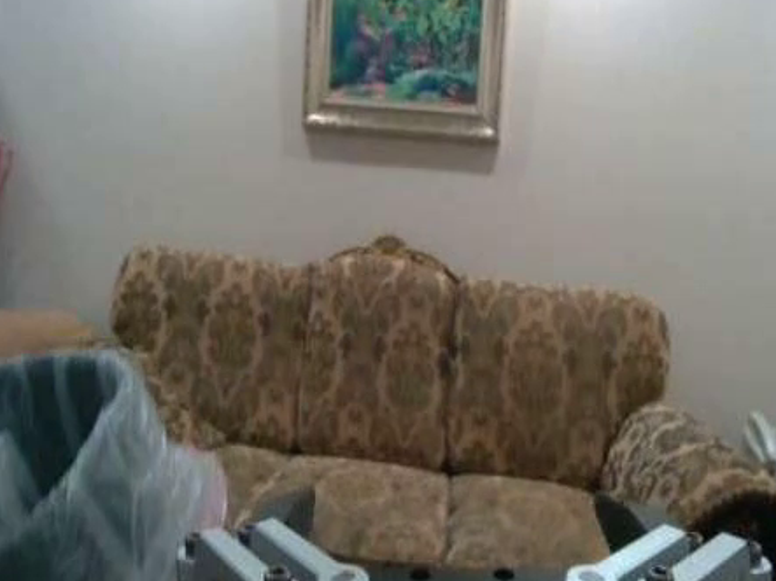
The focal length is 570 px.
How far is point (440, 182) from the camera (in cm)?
234.3
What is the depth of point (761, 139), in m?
2.219
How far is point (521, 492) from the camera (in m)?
1.838
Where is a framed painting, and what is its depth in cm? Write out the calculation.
Position in the image: (407, 21)
Edges: (307, 17), (505, 29)
Size in the image = √((505 - 307)² + (29 - 17)²) = 198 px
Physical size ≈ 80.2 cm
Distance = focal length · physical size / size in the image = 570 · 80.2 / 198 = 230.9 cm
